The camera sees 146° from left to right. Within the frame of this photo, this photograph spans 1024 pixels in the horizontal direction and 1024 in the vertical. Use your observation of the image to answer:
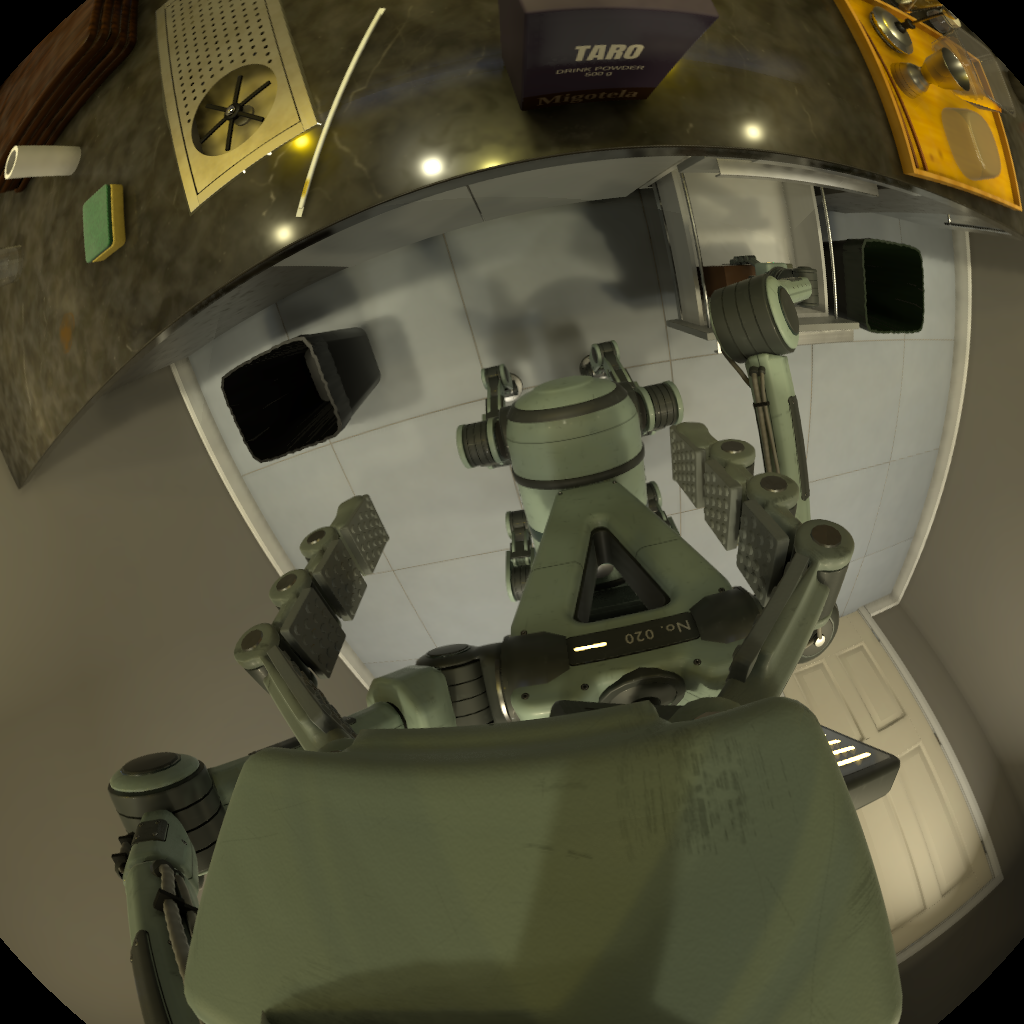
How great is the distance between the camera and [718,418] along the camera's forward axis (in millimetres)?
1273

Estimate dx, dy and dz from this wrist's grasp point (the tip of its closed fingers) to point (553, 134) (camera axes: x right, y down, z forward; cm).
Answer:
(3.5, -33.6, 10.2)

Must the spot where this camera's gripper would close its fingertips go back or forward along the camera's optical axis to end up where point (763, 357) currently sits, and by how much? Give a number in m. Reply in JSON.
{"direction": "forward", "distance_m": 0.176}

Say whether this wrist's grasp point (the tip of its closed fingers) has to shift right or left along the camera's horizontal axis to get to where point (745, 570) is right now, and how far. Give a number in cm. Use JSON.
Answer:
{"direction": "right", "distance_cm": 5.9}

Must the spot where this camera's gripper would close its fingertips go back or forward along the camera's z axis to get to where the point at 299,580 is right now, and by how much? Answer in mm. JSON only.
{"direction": "back", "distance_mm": 41}

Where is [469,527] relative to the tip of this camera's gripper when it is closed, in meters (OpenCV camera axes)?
(-0.165, 0.070, 1.374)

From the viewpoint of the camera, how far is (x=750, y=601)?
377 millimetres

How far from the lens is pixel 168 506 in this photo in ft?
3.305

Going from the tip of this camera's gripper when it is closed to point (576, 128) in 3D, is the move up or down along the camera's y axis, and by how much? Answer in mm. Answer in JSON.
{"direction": "up", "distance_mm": 344}

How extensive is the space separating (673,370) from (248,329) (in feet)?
4.805

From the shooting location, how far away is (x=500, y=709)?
0.417 metres

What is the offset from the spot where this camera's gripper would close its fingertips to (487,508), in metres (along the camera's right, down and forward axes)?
(-0.093, -0.002, 1.329)

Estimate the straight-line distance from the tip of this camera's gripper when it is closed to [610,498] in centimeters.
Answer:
52.0

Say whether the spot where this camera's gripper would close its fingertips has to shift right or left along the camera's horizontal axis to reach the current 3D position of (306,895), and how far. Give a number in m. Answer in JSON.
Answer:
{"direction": "left", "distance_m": 0.026}

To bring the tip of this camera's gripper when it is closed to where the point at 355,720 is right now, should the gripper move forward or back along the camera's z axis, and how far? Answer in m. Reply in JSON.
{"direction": "forward", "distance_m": 0.172}

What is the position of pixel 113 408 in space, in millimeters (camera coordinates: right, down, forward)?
(-1256, -326, 787)

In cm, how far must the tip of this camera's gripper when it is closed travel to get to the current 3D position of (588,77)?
34.2

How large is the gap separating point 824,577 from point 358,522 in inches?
5.65

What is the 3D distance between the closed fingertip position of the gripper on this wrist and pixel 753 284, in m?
0.344

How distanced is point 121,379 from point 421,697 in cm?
126.8
